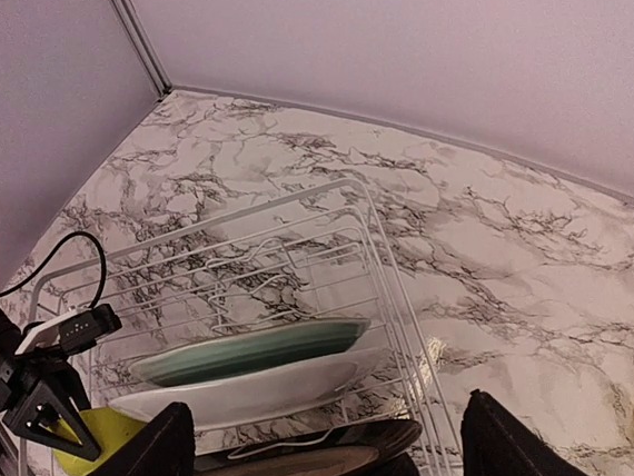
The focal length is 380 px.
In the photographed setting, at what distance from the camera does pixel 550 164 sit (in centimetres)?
48.1

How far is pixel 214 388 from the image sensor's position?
177mm

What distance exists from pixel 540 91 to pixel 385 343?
362 mm

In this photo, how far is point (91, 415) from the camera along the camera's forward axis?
0.254 metres

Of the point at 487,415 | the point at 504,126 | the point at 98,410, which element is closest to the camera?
the point at 487,415

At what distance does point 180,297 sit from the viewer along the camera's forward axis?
466 millimetres

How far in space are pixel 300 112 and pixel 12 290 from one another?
611mm

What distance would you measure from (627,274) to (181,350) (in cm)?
48.7

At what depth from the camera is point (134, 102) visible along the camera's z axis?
2.519 feet

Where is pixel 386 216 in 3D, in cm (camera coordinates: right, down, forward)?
(8.7, -2.7, 47.7)

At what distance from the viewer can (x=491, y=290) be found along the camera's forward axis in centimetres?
39.7

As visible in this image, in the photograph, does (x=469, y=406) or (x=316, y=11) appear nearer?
(x=469, y=406)

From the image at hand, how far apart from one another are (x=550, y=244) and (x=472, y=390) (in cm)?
20.6

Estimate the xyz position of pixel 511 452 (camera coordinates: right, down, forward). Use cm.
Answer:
(4.0, 4.5, 6.4)

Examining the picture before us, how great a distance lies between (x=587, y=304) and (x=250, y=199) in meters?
0.458

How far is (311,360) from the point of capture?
19.0 cm

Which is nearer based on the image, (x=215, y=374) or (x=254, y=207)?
(x=215, y=374)

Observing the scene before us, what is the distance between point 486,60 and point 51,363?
1.860 ft

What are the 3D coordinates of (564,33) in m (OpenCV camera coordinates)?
(0.279, -0.229, 0.327)

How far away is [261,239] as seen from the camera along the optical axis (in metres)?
0.493

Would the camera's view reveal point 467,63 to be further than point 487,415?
Yes

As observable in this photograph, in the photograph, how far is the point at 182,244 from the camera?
514 mm

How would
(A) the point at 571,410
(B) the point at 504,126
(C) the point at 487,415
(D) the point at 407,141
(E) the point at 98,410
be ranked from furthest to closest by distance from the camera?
(D) the point at 407,141 → (B) the point at 504,126 → (A) the point at 571,410 → (E) the point at 98,410 → (C) the point at 487,415
